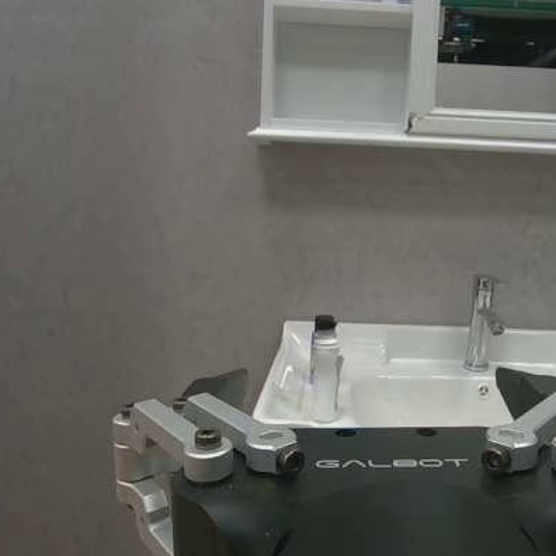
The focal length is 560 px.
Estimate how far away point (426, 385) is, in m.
1.054
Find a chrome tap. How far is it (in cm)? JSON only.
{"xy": [485, 329], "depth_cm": 108.7}
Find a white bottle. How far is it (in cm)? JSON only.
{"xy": [325, 343], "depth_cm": 79.7}
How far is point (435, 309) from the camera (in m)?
1.170
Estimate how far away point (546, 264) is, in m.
1.165
